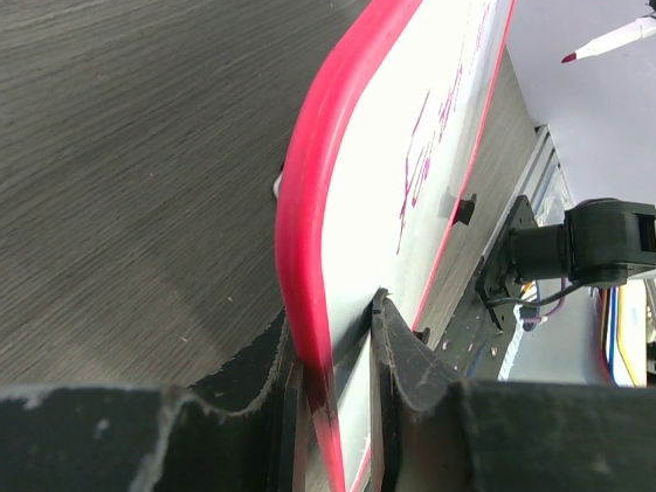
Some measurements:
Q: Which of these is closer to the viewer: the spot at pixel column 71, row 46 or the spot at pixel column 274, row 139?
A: the spot at pixel column 71, row 46
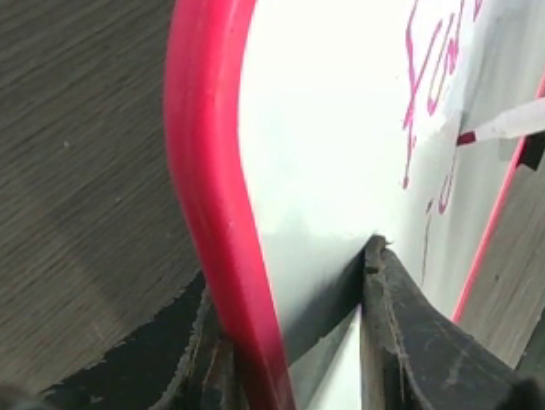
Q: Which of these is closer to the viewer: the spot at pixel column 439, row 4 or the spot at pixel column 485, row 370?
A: the spot at pixel column 485, row 370
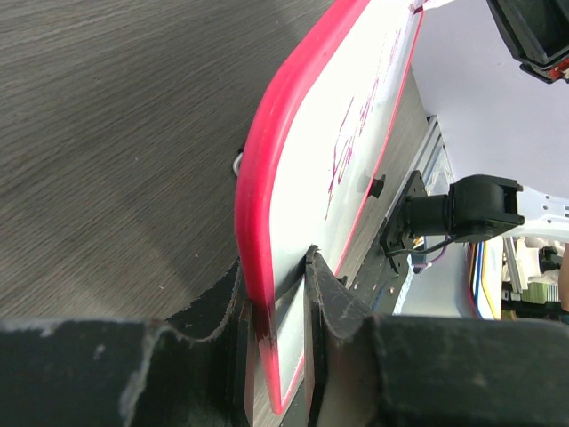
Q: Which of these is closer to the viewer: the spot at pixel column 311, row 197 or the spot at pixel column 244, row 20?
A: the spot at pixel column 311, row 197
